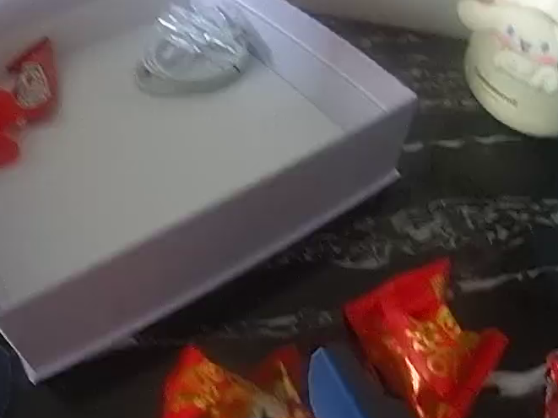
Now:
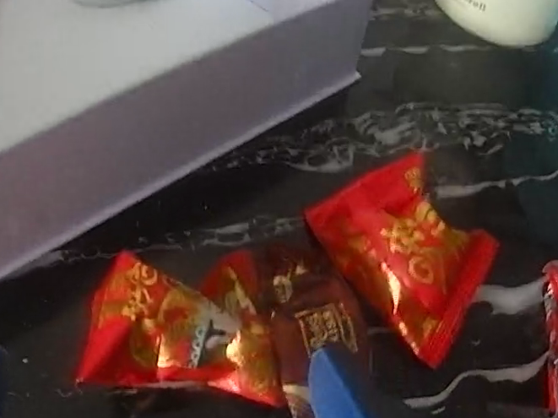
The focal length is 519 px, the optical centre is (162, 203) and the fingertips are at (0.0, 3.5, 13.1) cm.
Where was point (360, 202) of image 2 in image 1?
[391, 304]
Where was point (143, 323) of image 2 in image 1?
[211, 411]
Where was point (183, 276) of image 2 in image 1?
[241, 369]
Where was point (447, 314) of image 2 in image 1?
[458, 401]
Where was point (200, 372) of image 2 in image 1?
out of view
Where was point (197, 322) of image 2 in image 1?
[253, 411]
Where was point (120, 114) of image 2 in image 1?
[195, 231]
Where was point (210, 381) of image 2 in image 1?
out of view
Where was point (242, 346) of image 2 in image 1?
out of view
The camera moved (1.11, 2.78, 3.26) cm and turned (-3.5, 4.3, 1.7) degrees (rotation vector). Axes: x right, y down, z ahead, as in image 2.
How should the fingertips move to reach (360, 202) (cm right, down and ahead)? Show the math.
Same point in image 1: (391, 304)
Lens distortion: too large to triangulate
Depth by eye: about 17.9 cm
Right of the camera: about 7.2 cm
Down from the camera: about 0.0 cm
From the fingertips = (right, down, depth) - fingertips = (7.2, 0.0, 17.9) - (0.0, 3.5, 13.1) = (7.2, -3.5, 4.8) cm
Is that point where the fingertips would close? no
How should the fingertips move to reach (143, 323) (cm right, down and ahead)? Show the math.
Same point in image 1: (211, 411)
Lens distortion: too large to triangulate
Depth by eye: about 14.1 cm
Right of the camera = (x - centre x) * depth / focal length = (143 - 162) * 14.1 / 519 = -0.5 cm
Down from the camera = (y - centre y) * depth / focal length = (323 - 203) * 14.1 / 519 = 3.3 cm
From the fingertips = (right, down, depth) - fingertips = (-0.5, 3.3, 14.1) - (0.0, 3.5, 13.1) = (-0.5, -0.2, 1.0) cm
Is that point where the fingertips would close? maybe
